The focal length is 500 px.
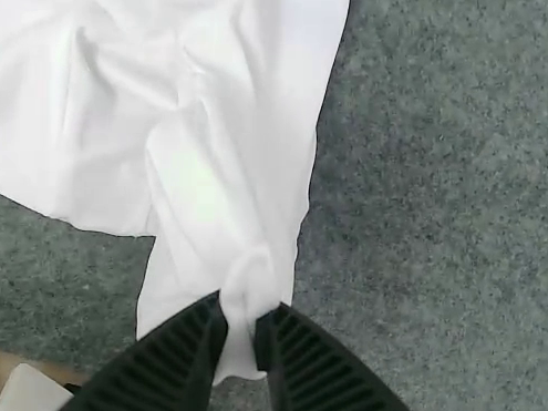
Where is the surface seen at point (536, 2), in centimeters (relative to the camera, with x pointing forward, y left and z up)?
(29.3, -15.2, 11.7)

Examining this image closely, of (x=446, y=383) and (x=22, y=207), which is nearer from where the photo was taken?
(x=22, y=207)

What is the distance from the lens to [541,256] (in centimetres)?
31.3

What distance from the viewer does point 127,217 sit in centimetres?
22.9

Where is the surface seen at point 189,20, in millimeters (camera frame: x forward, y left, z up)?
(220, 36, 80)

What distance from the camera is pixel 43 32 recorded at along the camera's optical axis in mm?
211

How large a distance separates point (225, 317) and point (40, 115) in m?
0.138

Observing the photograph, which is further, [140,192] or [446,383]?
[446,383]

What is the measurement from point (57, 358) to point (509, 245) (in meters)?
0.263

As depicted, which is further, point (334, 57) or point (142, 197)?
point (334, 57)

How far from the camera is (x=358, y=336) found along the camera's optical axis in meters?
0.285

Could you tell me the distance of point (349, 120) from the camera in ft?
0.886

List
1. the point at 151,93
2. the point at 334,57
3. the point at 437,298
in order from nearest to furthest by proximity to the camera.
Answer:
the point at 151,93, the point at 334,57, the point at 437,298

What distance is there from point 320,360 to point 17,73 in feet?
0.588

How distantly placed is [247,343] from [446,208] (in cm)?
19.7

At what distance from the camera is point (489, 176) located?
0.975ft

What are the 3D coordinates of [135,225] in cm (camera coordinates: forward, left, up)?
(23.3, 6.5, -0.9)

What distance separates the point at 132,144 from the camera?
0.715ft

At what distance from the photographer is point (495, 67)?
290 mm

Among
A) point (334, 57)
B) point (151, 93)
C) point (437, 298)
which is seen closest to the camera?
point (151, 93)

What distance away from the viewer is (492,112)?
29.3 centimetres

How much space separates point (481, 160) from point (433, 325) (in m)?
0.102

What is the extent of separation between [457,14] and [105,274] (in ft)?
0.766
